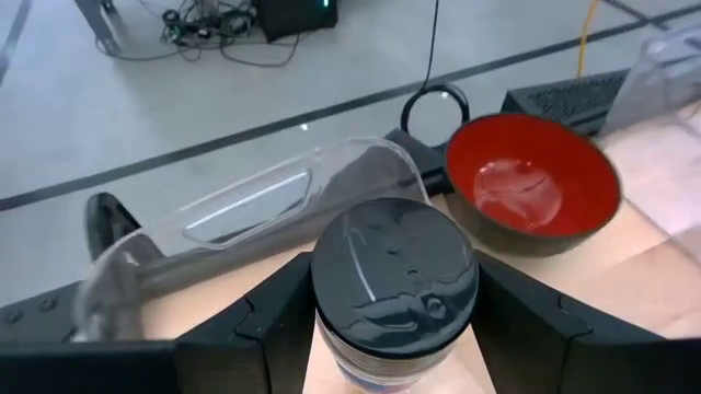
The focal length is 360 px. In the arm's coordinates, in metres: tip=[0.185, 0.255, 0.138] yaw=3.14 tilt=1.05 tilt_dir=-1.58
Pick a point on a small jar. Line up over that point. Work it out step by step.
Small jar: pixel (394, 273)
Spot straight below the gripper: (386, 262)
Offset right in the image ≈ 0.000 m
Offset up in the image ≈ -0.015 m
Image right, in the arm's axes = (cos(yaw), sin(yaw)) = (cos(3.14), sin(3.14)) = (-1.000, 0.002)
Image up, in the arm's axes = (-sin(yaw), cos(yaw)) = (-0.002, -1.000)
Move = offset right · image right + offset up · image up = 0.000 · (-1.000, 0.002) + (-0.015) · (-0.002, -1.000) = (0.000, 0.015) m
Target = tip + move = (0.185, 0.255) + (0.000, 0.015) = (0.185, 0.270) m
Length of the move = √(0.000² + 0.015²) = 0.015 m
Lined up before the move (within 0.02 m)? 0.015 < 0.02, so yes
